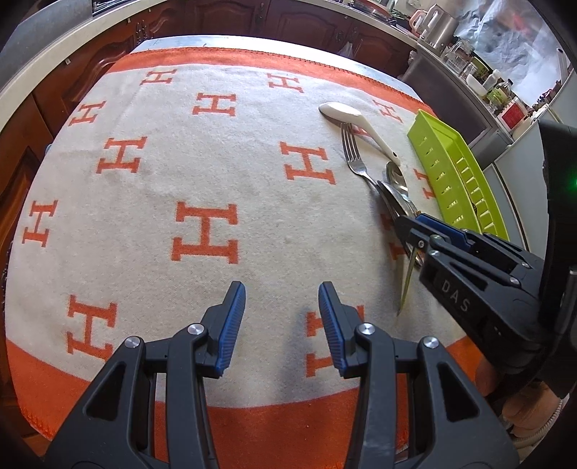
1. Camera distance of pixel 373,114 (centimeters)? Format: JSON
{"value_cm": 27.7}
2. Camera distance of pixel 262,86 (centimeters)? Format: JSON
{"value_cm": 24.0}
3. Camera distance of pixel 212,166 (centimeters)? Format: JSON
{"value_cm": 17.2}
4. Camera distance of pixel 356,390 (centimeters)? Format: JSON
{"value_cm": 12.2}
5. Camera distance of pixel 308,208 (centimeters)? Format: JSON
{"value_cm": 17.6}
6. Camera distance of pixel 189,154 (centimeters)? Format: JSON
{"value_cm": 17.1}
